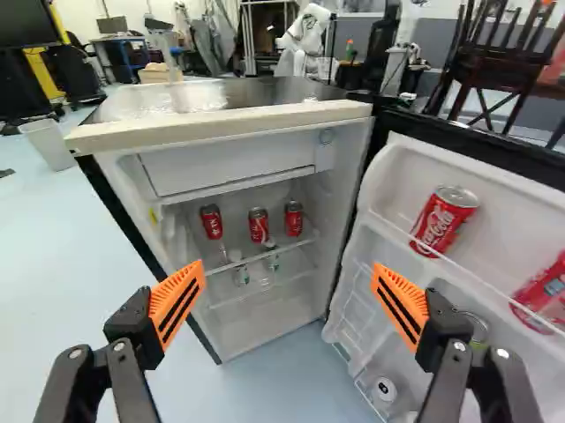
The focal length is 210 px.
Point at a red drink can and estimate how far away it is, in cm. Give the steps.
Location: (293, 207)
Endpoints: (293, 200), (293, 236)
Span in pixels = 236 - 200 = 36 px
True span: about 11.4 cm
Depth = focal length * true span / span in pixels = 210 * 11.4 / 36 = 66.5 cm
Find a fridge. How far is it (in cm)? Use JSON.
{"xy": [389, 158], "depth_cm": 35.3}
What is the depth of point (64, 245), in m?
1.132
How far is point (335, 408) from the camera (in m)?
0.638
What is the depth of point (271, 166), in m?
0.453
